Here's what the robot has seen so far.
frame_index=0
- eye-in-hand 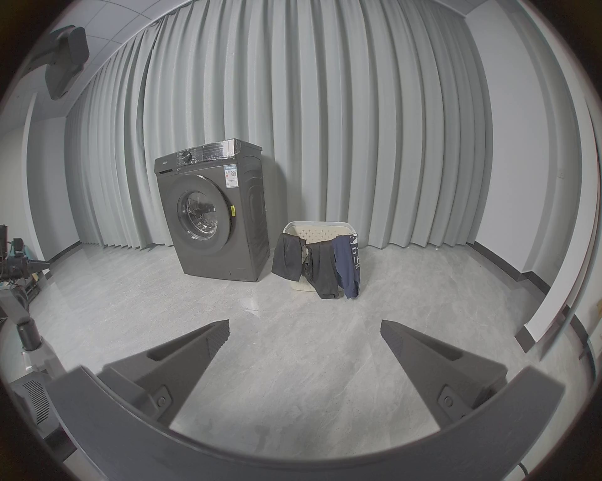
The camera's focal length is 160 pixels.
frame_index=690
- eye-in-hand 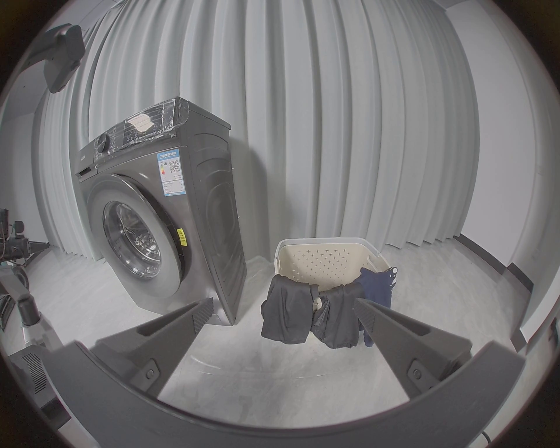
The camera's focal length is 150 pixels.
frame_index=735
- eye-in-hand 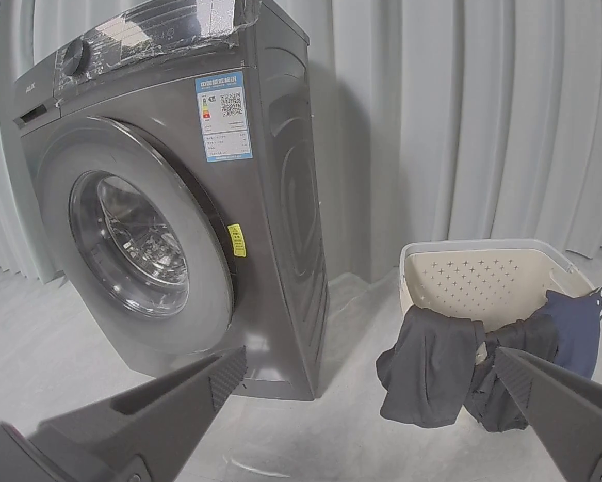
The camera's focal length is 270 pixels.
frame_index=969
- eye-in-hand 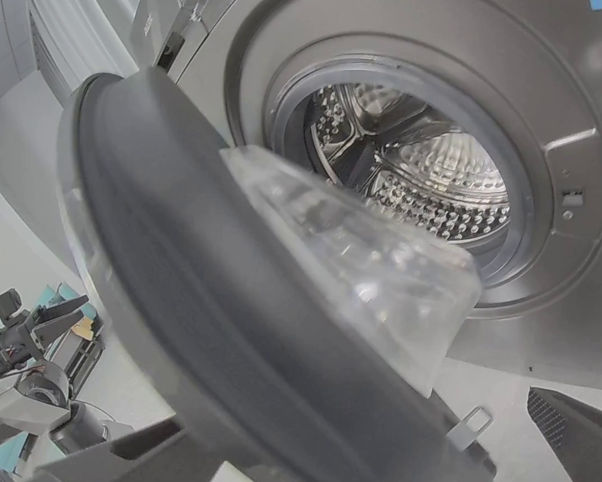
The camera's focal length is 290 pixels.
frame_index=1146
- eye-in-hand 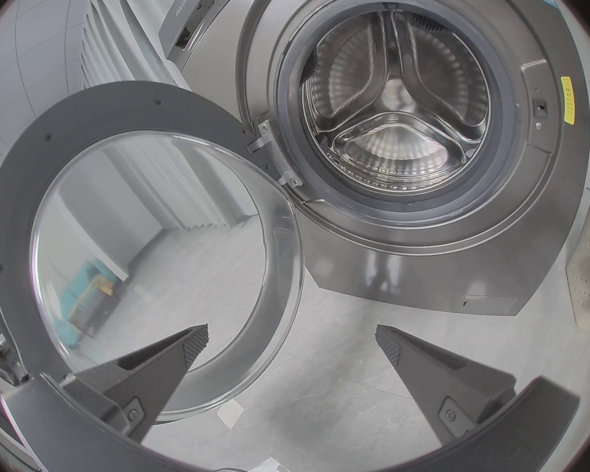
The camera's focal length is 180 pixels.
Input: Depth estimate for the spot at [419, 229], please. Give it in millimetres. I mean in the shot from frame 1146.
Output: 231 mm
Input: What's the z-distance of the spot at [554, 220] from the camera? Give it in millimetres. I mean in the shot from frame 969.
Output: 177 mm
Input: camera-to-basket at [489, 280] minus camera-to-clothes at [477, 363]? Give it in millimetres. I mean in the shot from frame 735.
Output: 206 mm
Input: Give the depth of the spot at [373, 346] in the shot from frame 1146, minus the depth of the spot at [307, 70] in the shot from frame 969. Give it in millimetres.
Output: 167 mm
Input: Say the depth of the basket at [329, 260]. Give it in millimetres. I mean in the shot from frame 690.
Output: 643 mm
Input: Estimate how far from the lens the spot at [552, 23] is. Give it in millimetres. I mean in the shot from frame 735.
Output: 423 mm
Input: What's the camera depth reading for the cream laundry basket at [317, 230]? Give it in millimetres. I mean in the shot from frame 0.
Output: 1014 mm
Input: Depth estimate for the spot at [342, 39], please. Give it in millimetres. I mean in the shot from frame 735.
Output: 657 mm
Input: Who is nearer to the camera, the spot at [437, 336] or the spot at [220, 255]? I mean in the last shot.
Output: the spot at [437, 336]
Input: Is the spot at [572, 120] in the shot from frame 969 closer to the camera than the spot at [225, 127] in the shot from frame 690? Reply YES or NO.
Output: YES
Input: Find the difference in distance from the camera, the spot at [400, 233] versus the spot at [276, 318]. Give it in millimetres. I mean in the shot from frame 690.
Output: 617 mm
